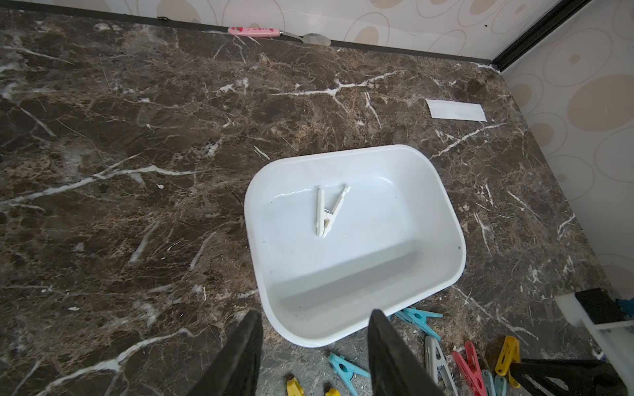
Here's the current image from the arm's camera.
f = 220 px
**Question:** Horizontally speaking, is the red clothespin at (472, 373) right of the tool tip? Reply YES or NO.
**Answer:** YES

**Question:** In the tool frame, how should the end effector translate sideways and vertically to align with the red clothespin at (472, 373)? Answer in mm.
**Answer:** right by 198 millimeters, down by 220 millimeters

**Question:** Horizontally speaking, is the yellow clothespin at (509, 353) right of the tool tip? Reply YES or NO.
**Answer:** YES

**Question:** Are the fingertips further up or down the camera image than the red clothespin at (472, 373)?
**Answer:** up

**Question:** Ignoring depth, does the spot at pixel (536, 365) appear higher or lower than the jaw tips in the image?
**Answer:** lower

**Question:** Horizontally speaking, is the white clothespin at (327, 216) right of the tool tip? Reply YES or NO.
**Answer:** YES

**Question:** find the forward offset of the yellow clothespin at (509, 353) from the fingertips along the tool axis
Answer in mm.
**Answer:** approx. 118 millimeters

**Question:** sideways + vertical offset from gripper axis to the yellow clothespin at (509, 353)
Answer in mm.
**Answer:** right by 270 millimeters, down by 229 millimeters

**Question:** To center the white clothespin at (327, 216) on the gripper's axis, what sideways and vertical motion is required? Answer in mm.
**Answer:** right by 16 millimeters, down by 54 millimeters

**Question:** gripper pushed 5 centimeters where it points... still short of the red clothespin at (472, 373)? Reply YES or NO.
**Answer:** YES

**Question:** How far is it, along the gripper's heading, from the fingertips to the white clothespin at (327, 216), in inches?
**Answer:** approx. 6.7 inches

